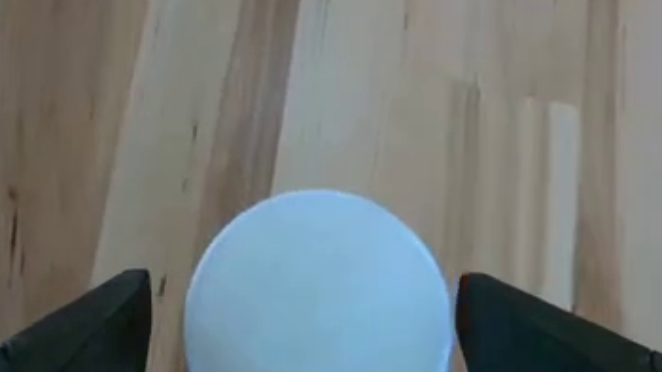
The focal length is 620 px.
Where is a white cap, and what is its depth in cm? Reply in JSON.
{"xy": [313, 329], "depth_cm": 9.9}
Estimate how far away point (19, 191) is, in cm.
16.6
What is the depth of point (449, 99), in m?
0.179
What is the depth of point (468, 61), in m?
0.182
